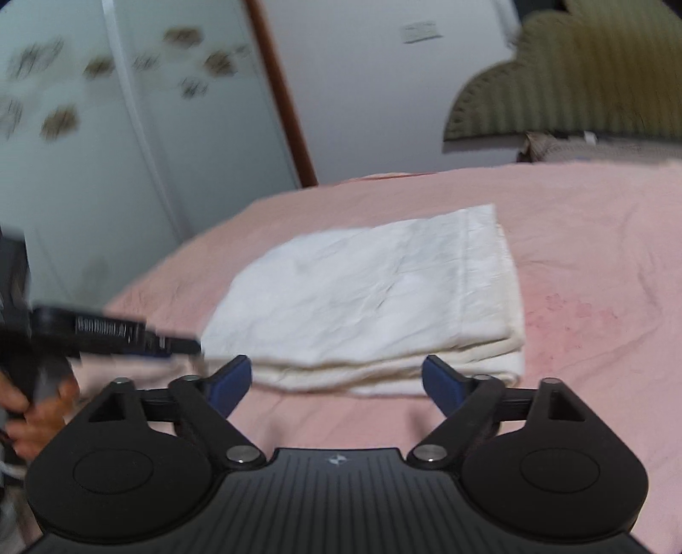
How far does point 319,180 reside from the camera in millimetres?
1721

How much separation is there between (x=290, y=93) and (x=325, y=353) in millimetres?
1698

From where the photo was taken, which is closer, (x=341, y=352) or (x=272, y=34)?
(x=341, y=352)

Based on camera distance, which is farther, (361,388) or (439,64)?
(439,64)

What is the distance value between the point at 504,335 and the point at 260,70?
1.776 m

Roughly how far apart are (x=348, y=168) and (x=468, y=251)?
4.842 feet

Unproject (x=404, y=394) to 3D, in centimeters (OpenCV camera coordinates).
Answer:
(4.4, 7.4, 21.1)

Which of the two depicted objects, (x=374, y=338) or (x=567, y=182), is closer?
(x=374, y=338)

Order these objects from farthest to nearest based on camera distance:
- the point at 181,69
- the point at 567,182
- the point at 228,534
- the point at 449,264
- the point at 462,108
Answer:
the point at 462,108 > the point at 181,69 > the point at 567,182 > the point at 449,264 > the point at 228,534

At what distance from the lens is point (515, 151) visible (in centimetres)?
117.4

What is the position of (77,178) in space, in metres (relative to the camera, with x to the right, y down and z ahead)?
(-0.808, -0.336, 0.679)

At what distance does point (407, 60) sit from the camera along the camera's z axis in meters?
1.159

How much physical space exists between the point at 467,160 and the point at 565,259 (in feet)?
4.022

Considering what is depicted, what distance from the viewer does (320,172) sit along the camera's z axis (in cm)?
168.9

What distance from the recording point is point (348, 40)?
3.942ft

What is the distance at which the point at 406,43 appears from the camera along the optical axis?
1109mm

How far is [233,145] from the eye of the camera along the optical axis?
50.40 inches

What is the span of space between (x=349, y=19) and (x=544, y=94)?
3.150ft

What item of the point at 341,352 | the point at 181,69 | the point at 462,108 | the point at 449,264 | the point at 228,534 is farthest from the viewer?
the point at 462,108

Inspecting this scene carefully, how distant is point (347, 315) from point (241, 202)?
123.4 cm

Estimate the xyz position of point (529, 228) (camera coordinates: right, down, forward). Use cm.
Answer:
(24.6, -7.8, 36.0)

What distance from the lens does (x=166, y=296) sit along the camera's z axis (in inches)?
21.28

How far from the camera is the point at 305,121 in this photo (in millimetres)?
1550
